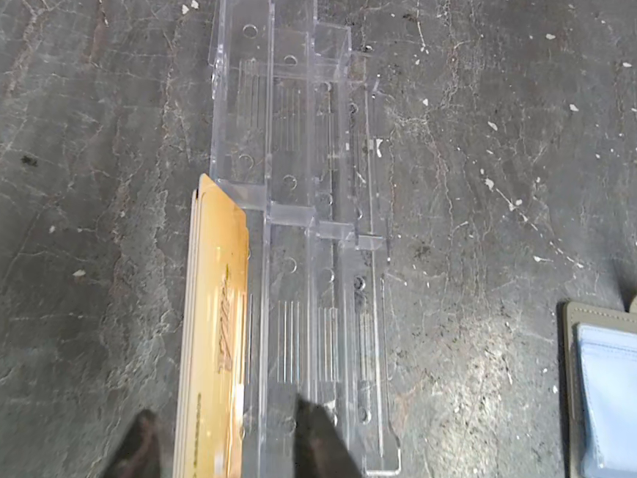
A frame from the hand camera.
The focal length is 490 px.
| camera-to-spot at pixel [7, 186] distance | 0.24m |
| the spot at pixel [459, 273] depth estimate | 0.31m |
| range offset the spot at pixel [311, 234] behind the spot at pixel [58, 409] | 0.05m |
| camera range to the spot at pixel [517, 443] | 0.30m |
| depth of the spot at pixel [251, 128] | 0.29m |
